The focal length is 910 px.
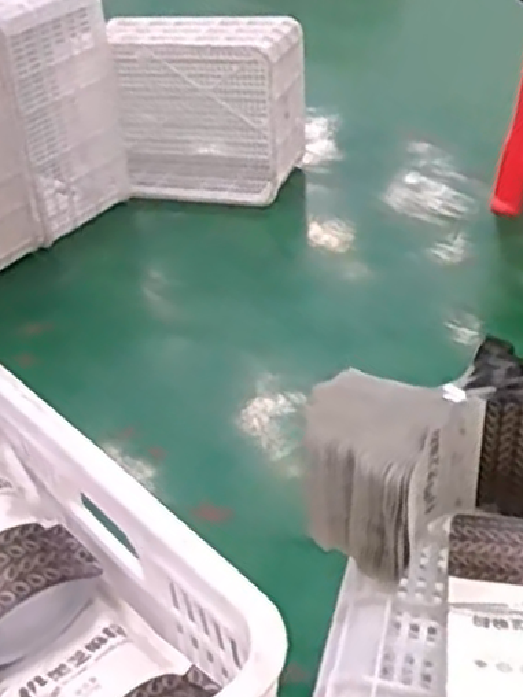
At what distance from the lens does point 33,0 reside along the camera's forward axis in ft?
7.889

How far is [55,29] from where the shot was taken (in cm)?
241.6

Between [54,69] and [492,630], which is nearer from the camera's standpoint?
[492,630]

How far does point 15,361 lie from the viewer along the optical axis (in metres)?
1.813

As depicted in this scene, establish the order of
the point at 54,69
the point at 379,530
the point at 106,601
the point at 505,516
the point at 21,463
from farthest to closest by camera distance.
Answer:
1. the point at 54,69
2. the point at 505,516
3. the point at 379,530
4. the point at 21,463
5. the point at 106,601

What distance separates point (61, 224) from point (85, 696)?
224.8 centimetres

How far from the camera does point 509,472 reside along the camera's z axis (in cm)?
89.2

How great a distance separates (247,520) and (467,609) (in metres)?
0.782

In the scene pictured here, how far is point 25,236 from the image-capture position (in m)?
2.503

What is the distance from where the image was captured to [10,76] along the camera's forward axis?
226.4 cm

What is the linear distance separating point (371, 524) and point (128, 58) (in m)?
2.318

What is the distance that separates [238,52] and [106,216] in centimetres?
65.6

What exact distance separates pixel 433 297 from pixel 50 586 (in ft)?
5.907

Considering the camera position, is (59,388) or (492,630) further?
(59,388)

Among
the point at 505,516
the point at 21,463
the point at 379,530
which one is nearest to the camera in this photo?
the point at 21,463

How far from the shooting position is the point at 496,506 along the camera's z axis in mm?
922

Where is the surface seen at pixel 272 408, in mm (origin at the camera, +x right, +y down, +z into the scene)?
(20, 118, 1790)

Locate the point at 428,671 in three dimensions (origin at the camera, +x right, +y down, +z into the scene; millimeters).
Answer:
(146, 283, 799)

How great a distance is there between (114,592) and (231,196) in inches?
87.43

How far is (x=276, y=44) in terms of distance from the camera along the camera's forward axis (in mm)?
2569

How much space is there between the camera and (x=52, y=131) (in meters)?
2.461

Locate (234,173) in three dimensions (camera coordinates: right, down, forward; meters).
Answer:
(-0.090, -0.553, 2.897)
